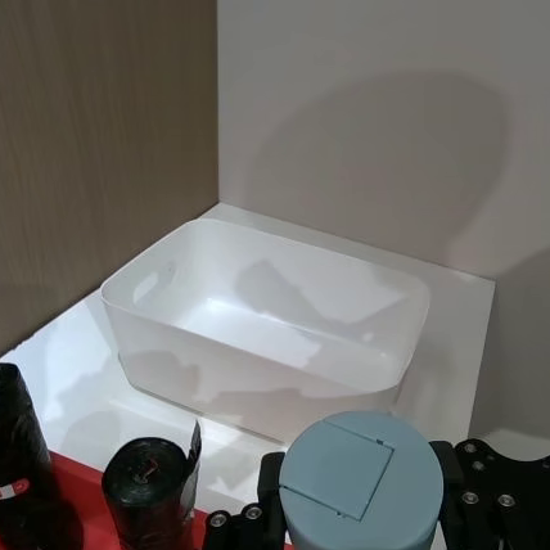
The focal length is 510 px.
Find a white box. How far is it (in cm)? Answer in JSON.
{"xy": [267, 333], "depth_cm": 63.5}
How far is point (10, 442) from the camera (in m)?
0.32
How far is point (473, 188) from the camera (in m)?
0.72
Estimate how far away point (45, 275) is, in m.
0.57
